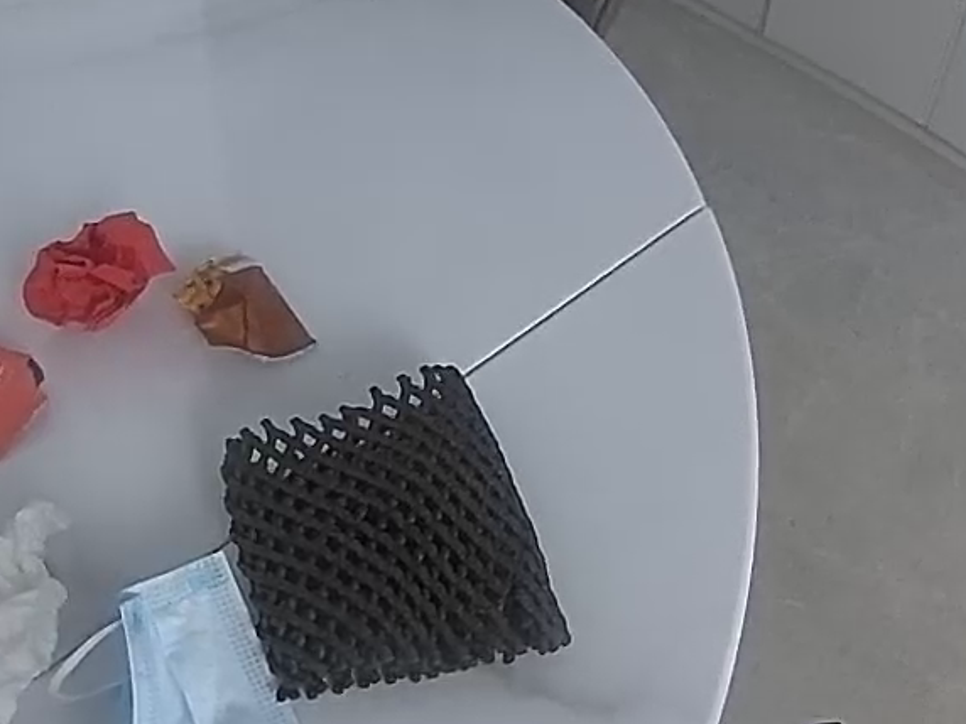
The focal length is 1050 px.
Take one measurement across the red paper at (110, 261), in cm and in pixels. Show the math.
Physical span ≈ 7.0 cm
Opposite edges: (32, 314), (154, 233)
Apparent span = sqrt((154 - 32)^2 + (314 - 233)^2) = 146 px
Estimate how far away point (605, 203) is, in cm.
52.9
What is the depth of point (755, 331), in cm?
145.0
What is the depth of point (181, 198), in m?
0.548
